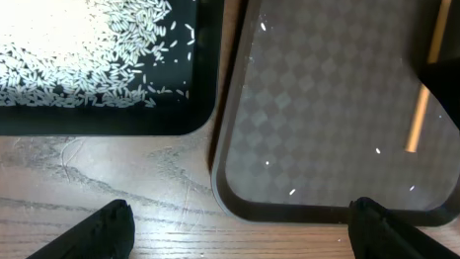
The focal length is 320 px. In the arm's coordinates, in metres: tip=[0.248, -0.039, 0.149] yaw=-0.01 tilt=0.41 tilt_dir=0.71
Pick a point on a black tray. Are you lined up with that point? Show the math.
Black tray: at (180, 115)
Where the gripper would land: (174, 114)
Gap right in the picture ≈ 0.005 m
Gap up in the picture ≈ -0.002 m
Picture right, in the arm's axes = (cos(yaw), sin(yaw)) = (cos(-0.01), sin(-0.01)) = (1.000, -0.010)
Picture up, in the arm's axes = (-sin(yaw), cos(yaw)) = (0.010, 1.000)
Move = gap right × picture right + gap up × picture up = 0.005 × (1.000, -0.010) + (-0.002) × (0.010, 1.000) = (0.005, -0.002) m
New position = tip + move = (0.248, -0.039) + (0.005, -0.002) = (0.253, -0.041) m
Distance to move = √(0.005² + (-0.002)²) = 0.005 m
Lined up (within 0.02 m)? 0.005 < 0.02, so yes
